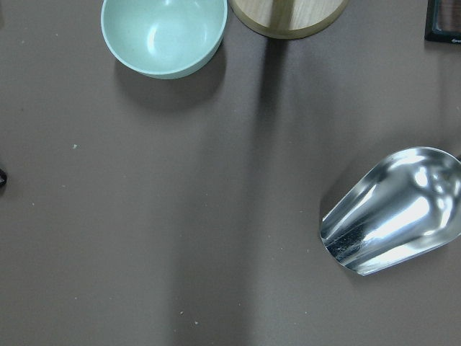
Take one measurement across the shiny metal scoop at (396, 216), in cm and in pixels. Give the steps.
True size ≈ 9.6 cm
Edges: (376, 165), (413, 256)
Apparent size = √((413 - 376)² + (256 - 165)²) = 98 px
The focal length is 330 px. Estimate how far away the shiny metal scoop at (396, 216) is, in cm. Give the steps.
Distance from the camera = focal length × true size / apparent size = 330 × 9.6 / 98 = 32.3 cm
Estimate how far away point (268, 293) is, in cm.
35.5
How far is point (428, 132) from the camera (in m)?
0.36
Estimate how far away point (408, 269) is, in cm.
34.3
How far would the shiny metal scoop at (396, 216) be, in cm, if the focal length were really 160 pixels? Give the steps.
Distance from the camera = focal length × true size / apparent size = 160 × 9.6 / 98 = 15.7 cm
